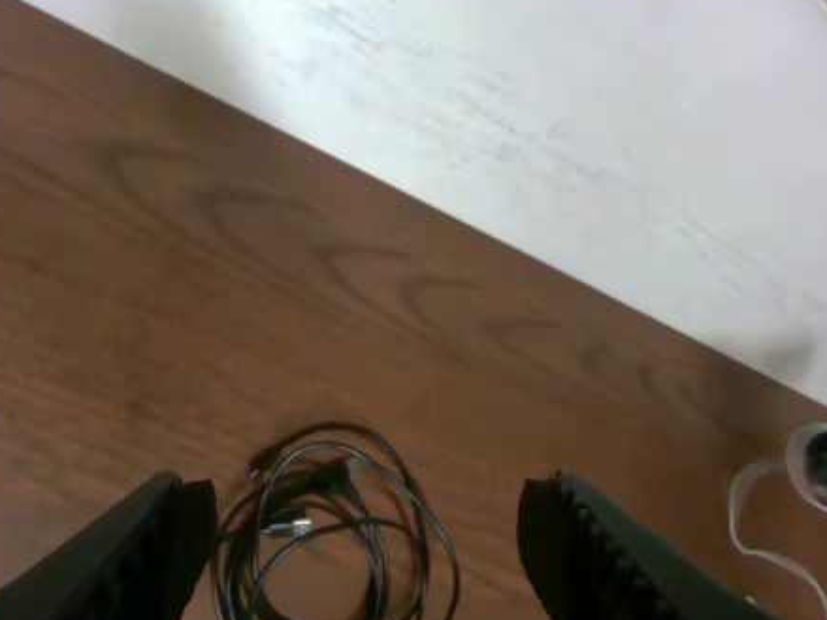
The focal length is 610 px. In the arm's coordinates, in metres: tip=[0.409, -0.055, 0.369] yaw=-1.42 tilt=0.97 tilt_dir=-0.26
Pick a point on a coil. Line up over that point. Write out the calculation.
Coil: at (336, 536)
Spot straight below the gripper: (72, 536)
Error right in the image: about 0.191 m
Error up in the image: about 0.004 m
Image right, in the arm's axes = (cos(yaw), sin(yaw)) = (cos(-1.42), sin(-1.42)) = (0.150, -0.989)
Image up, in the arm's axes = (-sin(yaw), cos(yaw)) = (0.989, 0.150)
Move = error right * image right + error up * image up = 0.191 * (0.150, -0.989) + 0.004 * (0.989, 0.150) = (0.033, -0.188) m
Target = tip + move = (0.409, -0.055) + (0.033, -0.188) = (0.442, -0.243) m
Length of the move = sqrt(0.033^2 + (-0.188)^2) = 0.191 m
Lined up to begin with (within 0.02 m)? 0.191 >= 0.02, so no
